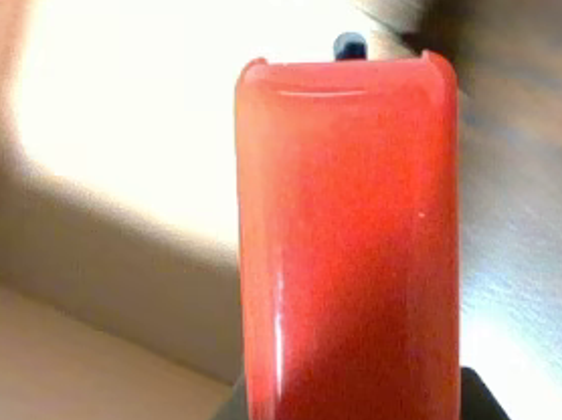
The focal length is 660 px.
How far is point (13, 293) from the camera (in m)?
0.282
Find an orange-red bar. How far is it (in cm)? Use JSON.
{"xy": [348, 196], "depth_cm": 6.2}
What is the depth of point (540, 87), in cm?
22.4
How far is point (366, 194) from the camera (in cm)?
6.2
